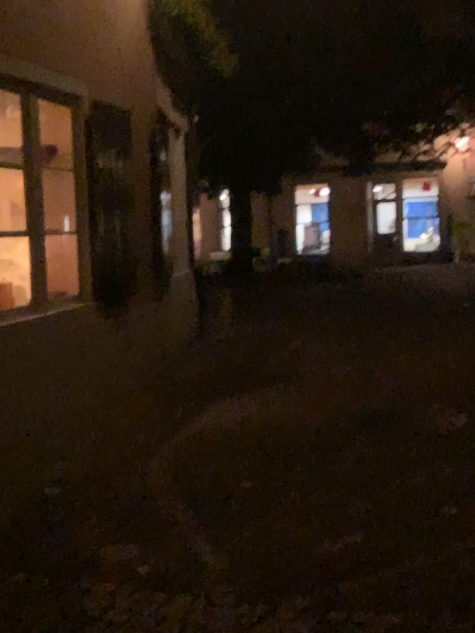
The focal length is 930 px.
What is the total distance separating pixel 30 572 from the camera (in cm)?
377

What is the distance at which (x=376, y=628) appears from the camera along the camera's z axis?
3224 mm

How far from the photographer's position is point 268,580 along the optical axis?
3.67 metres

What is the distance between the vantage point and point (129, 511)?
448 centimetres

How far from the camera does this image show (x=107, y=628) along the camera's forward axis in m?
3.28

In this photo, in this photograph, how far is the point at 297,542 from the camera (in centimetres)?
406

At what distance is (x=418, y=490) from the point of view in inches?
184
